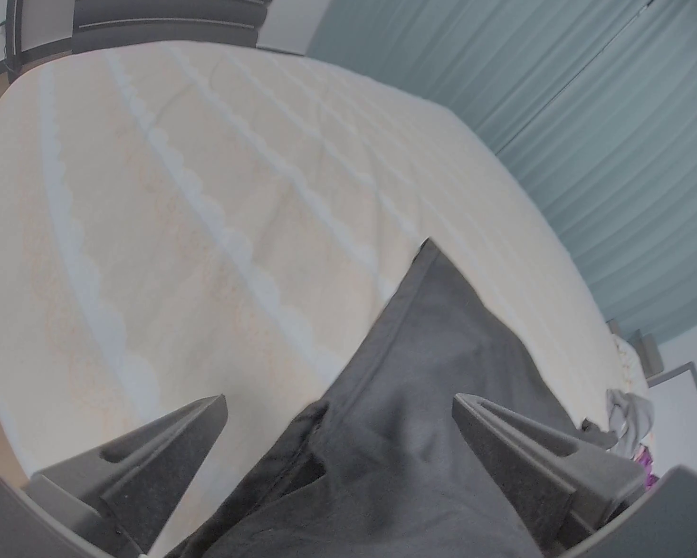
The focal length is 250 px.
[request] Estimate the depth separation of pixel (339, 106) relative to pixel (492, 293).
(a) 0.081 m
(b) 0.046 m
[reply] (b)
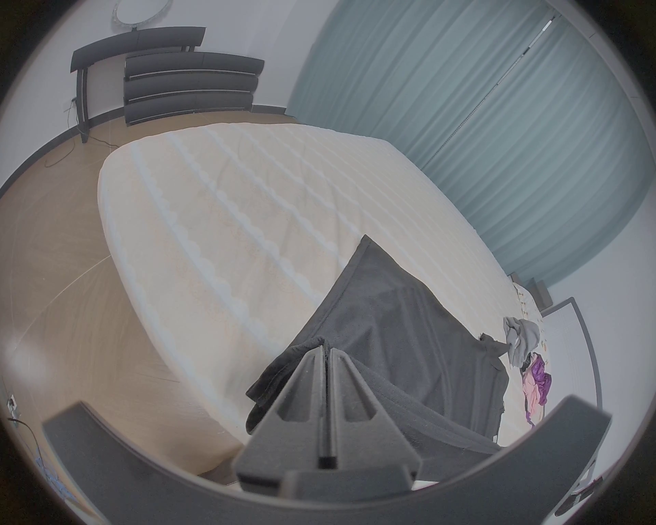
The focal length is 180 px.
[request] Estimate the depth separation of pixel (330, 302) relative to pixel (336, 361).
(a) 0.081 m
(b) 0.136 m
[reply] (b)
